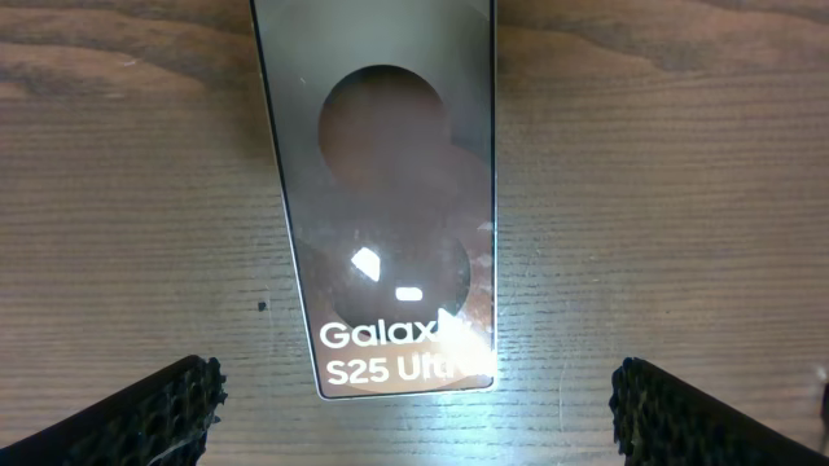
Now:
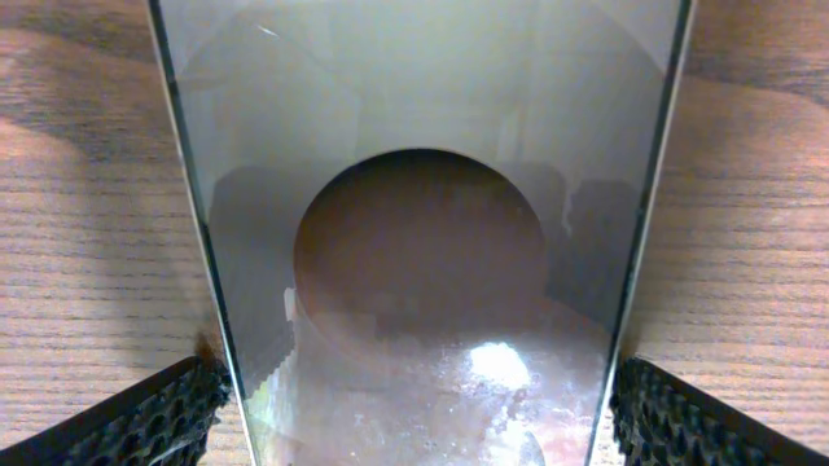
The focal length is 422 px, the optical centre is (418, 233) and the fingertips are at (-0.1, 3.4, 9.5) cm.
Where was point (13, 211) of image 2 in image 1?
[166, 121]
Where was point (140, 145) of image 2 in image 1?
[236, 80]
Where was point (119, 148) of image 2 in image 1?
[225, 82]
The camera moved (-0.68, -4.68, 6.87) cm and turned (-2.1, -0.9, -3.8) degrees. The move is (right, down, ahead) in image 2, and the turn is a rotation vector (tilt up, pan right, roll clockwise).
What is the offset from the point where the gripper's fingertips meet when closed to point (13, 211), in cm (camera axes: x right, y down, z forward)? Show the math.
Match in image 1: (166, 121)
Lens distortion: small
With the camera's turn undone = (166, 121) rotated by (2.1, 0.9, 3.8) degrees = (181, 89)
Shift in x = 181 - 13 = 168 px
Pixels from centre = 181 - 418 = -237 px
Depth = (focal length * move right - pixels from centre * move ahead) / shift = (422 * (-0.68) - (-237) * 6.87) / 168 = (-286.96 - (-1628.19)) / 168 = 1341.23 / 168 = 8.0 cm
Right of the camera = (x - centre x) * depth / focal length = (13 - 418) * 8.0 / 422 = -7.7 cm
Down from the camera = (y - centre y) * depth / focal length = (211 - 233) * 8.0 / 422 = -0.4 cm
Offset = (right, down, depth) - fingertips = (-7.7, -0.4, 8.0) - (-0.1, 3.4, 9.5) = (-7.6, -3.8, -1.5) cm
Would the fingertips close on that exact spot? no
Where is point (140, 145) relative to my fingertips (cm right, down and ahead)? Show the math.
Match in image 1: (236, 80)
Lens distortion: small
With the camera's turn undone = (236, 80) rotated by (2.1, 0.9, 3.8) degrees = (252, 52)
Shift in x = 252 - 140 = 112 px
Pixels from centre = 252 - 418 = -166 px
Depth = (focal length * move right - pixels from centre * move ahead) / shift = (422 * (-0.68) - (-166) * 6.87) / 112 = (-286.96 - (-1140.42)) / 112 = 853.46 / 112 = 7.6 cm
Right of the camera = (x - centre x) * depth / focal length = (140 - 418) * 7.6 / 422 = -5.0 cm
Down from the camera = (y - centre y) * depth / focal length = (145 - 233) * 7.6 / 422 = -1.6 cm
Offset = (right, down, depth) - fingertips = (-5.0, -1.6, 7.6) - (-0.1, 3.4, 9.5) = (-4.9, -5.0, -1.9) cm
Would the fingertips close on that exact spot? no
